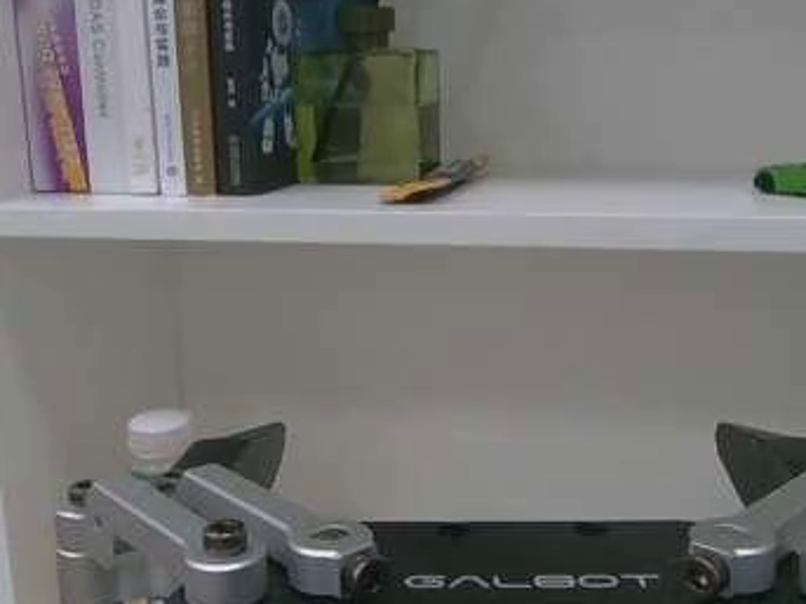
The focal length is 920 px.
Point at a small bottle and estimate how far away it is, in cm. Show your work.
Position in the image: (365, 97)
Edge pixels: (294, 94), (438, 94)
Size in the image = 438 - 294 = 144 px
Real size ≈ 9.6 cm
Distance from the camera = focal length · real size / size in the image = 920 · 9.6 / 144 = 61.3 cm
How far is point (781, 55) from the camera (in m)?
0.67
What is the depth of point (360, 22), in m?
0.61
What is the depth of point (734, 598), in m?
0.14
